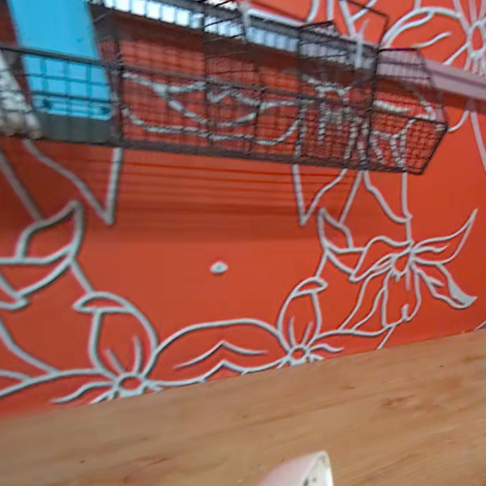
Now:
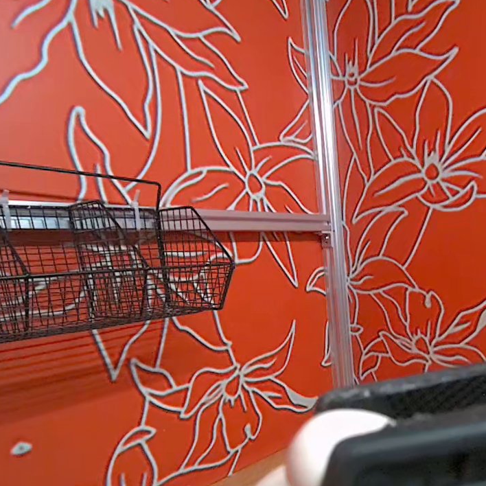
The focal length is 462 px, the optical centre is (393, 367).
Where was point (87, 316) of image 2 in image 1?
[293, 152]
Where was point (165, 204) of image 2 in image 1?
[386, 43]
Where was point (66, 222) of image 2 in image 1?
[294, 44]
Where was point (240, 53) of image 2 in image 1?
out of view
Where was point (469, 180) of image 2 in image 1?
out of view
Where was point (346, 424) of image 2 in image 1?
moved
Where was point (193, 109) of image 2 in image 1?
out of view
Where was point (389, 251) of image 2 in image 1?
out of view
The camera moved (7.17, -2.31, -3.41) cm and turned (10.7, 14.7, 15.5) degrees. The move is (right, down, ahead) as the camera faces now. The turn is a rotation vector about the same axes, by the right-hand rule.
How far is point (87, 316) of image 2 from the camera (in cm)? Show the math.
Match in image 1: (293, 152)
Lens distortion: small, but non-square pixels can throw off triangulation
Estimated depth ≈ 59.8 cm
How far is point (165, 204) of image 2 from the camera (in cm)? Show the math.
Match in image 1: (386, 43)
Lens distortion: small, but non-square pixels can throw off triangulation
Estimated depth ≈ 68.1 cm
